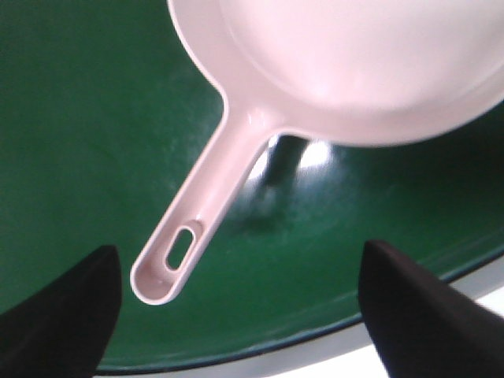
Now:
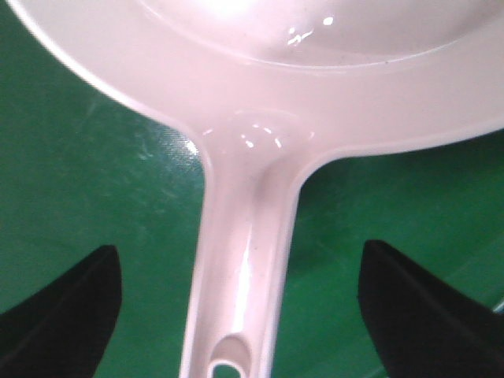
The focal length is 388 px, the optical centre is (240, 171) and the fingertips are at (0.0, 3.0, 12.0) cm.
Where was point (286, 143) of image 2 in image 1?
[267, 124]
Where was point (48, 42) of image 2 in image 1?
[174, 19]
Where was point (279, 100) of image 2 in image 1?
[278, 103]
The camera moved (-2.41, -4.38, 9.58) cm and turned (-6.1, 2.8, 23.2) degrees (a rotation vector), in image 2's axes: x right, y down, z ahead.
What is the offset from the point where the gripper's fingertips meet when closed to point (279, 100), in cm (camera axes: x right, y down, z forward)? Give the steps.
Match in image 1: (278, 103)
Lens distortion: small
With the camera's turn undone = (278, 103) rotated by (6.1, -2.8, -23.2) degrees = (221, 55)
Parallax in x = 221 - 279 = -58 px
Pixels from centre = 221 - 240 = -19 px
Depth = (focal length * move right - pixels from centre * move ahead) / parallax = (388 * (-2.41) - (-19) * 9.58) / (-58) = (-935.08 - (-182.02)) / (-58) = -753.06 / (-58) = 13.0 cm
Right of the camera = (x - centre x) * depth / focal length = (279 - 240) * 13.0 / 388 = 1.3 cm
Down from the camera = (y - centre y) * depth / focal length = (100 - 171) * 13.0 / 388 = -2.4 cm
From the fingertips = (right, down, depth) - fingertips = (1.3, -2.4, 13.0) - (0.0, 3.0, 12.0) = (1.3, -5.4, 1.0) cm
Would closing now pinch that exact spot? no
